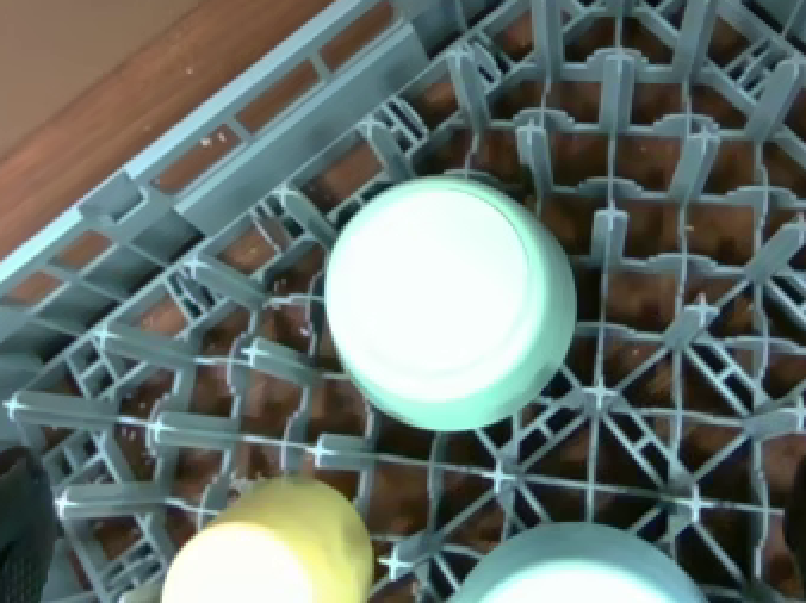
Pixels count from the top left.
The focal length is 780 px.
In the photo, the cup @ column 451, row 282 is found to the right of the gripper.
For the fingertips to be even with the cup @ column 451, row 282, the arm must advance 21 cm.
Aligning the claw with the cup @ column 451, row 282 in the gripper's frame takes 1 cm to the right and 9 cm down.
